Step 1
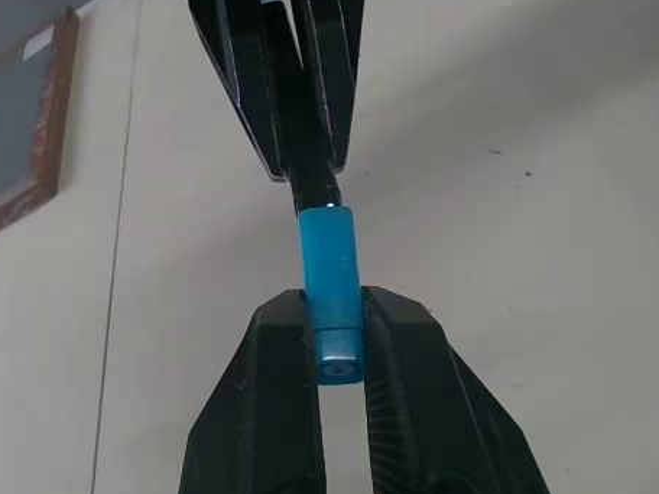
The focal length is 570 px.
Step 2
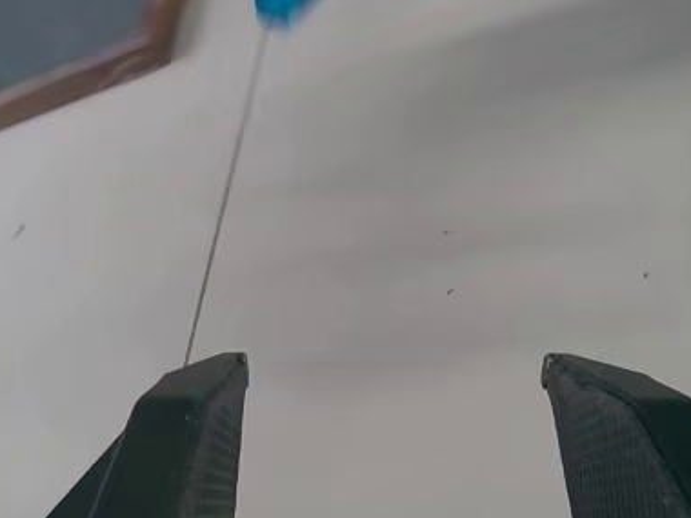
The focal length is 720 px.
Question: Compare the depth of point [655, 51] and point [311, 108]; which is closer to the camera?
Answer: point [655, 51]

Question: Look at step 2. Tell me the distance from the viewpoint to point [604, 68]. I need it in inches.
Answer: 10.5

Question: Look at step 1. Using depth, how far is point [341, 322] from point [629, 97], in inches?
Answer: 7.7

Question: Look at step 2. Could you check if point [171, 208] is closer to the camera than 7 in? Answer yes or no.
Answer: no

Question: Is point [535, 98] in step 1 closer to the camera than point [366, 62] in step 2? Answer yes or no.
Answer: yes

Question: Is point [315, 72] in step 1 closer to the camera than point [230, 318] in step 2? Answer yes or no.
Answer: yes

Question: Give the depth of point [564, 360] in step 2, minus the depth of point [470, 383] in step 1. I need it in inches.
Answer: 1.0

